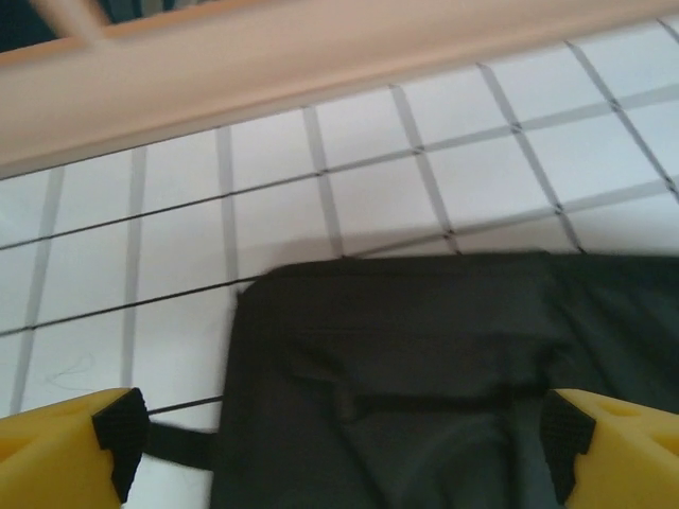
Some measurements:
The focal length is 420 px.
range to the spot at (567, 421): 9 centimeters
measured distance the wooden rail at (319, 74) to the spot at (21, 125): 35 centimeters
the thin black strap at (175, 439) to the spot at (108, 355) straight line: 10 centimeters
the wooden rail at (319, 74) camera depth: 48 centimeters
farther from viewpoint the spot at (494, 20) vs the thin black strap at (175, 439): the spot at (494, 20)
